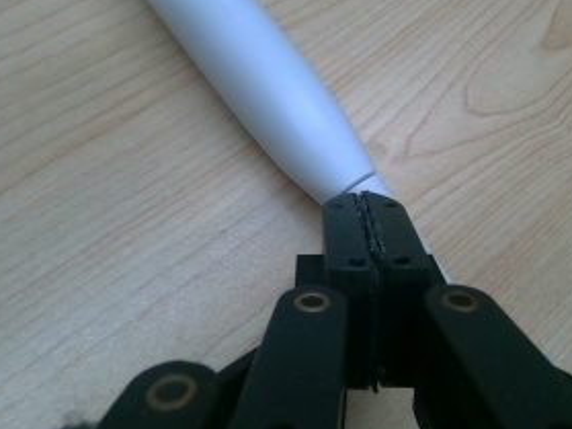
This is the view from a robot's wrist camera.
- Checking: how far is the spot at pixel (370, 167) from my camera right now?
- 0.103m
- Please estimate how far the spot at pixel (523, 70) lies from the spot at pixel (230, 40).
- 0.101m
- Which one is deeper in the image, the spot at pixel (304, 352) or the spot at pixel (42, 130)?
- The spot at pixel (42, 130)
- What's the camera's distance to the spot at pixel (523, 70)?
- 0.147m
